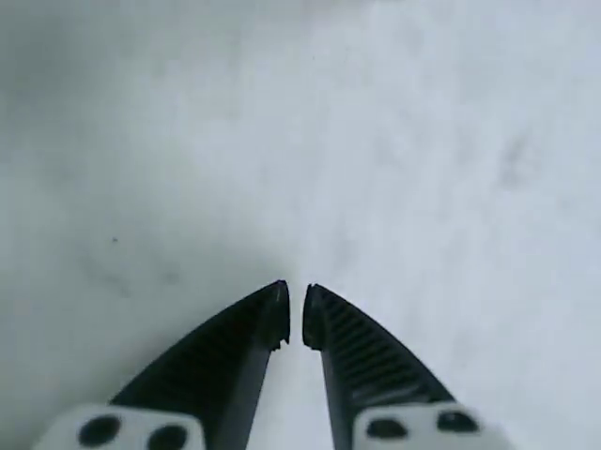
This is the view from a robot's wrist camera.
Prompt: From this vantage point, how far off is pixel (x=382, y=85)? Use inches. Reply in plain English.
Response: Estimated at 6.4 inches.

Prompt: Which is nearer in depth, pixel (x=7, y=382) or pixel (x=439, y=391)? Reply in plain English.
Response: Pixel (x=439, y=391), it seems.

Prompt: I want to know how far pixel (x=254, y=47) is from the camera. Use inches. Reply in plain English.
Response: 6.1 inches.

